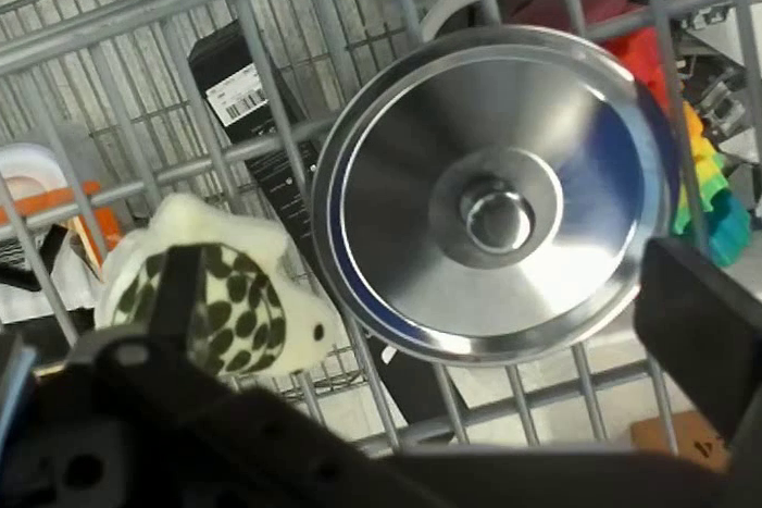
**For a 2 inches opening, is the lid narrow enough?**
no

**distance from camera to the lid (inches)?**
about 8.2 inches

